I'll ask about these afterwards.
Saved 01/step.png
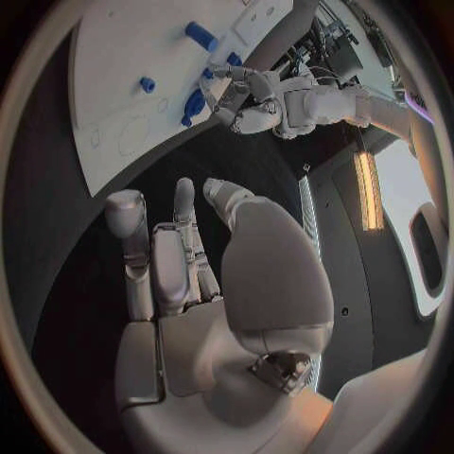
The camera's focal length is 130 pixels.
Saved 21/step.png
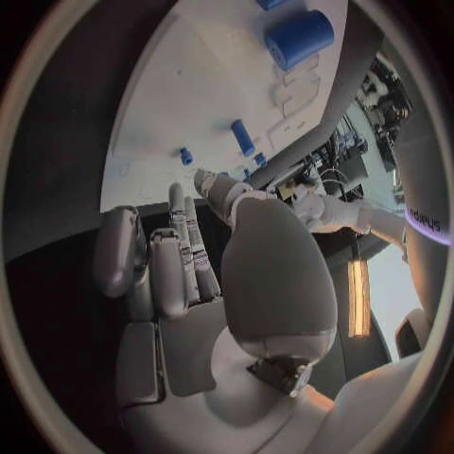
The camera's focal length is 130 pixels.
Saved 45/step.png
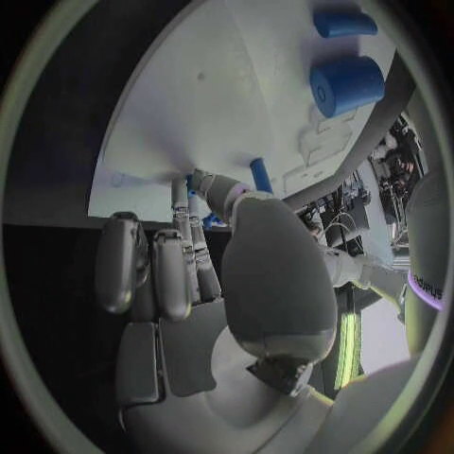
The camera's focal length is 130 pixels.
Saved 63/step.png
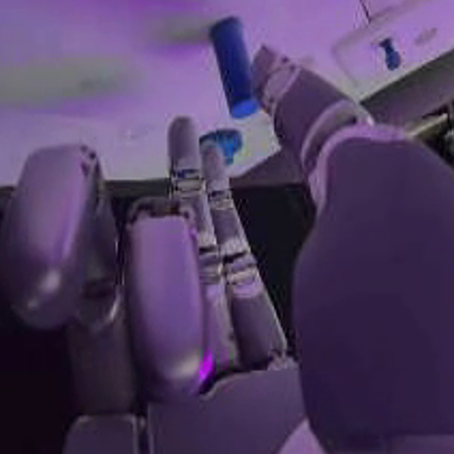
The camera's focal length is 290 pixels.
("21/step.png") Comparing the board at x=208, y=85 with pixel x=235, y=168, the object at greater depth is pixel x=235, y=168.
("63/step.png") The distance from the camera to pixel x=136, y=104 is 0.2 m.
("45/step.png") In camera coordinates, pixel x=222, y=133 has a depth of 0.1 m.
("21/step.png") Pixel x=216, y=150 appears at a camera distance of 0.2 m.
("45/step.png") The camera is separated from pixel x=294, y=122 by 0.1 m.
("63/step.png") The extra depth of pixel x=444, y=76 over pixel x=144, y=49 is 0.2 m.
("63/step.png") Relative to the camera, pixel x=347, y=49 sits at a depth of 0.2 m.
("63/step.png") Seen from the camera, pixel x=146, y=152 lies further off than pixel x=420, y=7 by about 0.1 m.
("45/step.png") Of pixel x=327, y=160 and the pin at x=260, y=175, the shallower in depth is the pin at x=260, y=175.
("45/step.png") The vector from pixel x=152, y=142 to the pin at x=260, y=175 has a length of 0.1 m.
